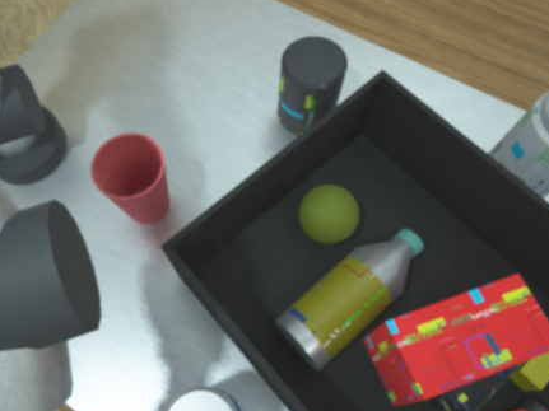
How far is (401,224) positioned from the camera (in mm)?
592

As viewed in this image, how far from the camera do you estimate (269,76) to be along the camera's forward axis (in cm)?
66.9

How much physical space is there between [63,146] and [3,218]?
38.2 cm

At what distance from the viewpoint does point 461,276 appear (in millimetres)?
572

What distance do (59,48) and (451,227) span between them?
0.58 meters

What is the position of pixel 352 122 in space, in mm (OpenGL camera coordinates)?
(89, 96, -573)

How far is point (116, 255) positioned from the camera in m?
0.57

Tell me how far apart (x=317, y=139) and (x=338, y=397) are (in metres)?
0.27

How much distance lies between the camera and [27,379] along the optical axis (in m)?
0.25

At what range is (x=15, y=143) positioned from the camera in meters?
0.55

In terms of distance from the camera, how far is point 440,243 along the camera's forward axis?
58.5cm

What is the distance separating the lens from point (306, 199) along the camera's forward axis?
1.786ft

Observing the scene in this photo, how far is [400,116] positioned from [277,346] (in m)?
0.29

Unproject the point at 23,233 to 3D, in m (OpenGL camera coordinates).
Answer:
(-0.131, -0.015, -0.243)

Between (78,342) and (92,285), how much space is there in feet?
0.89

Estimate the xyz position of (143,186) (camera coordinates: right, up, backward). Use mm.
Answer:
(-165, 24, -597)

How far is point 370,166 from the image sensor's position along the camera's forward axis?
2.033 ft
